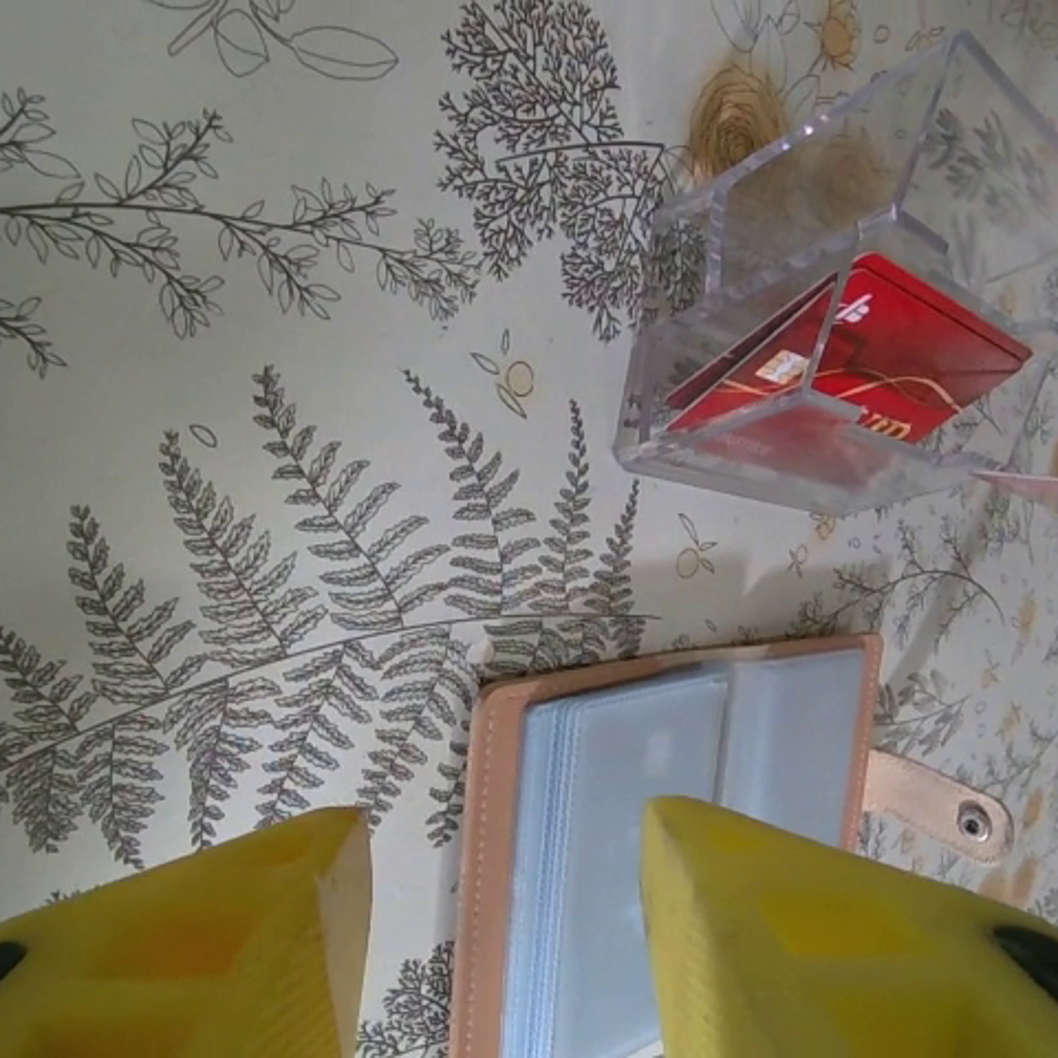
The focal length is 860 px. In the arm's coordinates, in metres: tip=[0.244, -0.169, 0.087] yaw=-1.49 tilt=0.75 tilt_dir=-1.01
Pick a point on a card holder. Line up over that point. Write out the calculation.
Card holder: at (750, 728)
Spot straight below the gripper: (236, 686)
Offset right in the picture ≈ 0.138 m
Offset up in the picture ≈ -0.039 m
Picture right, in the arm's axes = (cos(yaw), sin(yaw)) = (cos(-1.49), sin(-1.49)) = (0.081, -0.997)
Picture up, in the arm's axes = (-sin(yaw), cos(yaw)) = (0.997, 0.081)
Move = offset right × picture right + offset up × picture up = 0.138 × (0.081, -0.997) + (-0.039) × (0.997, 0.081) = (-0.028, -0.141) m
Target = tip + move = (0.244, -0.169) + (-0.028, -0.141) = (0.216, -0.310) m
Distance to move = √((-0.028)² + (-0.141)²) = 0.144 m
Lined up before moving (within 0.02 m)? 0.144 ≥ 0.02, so no
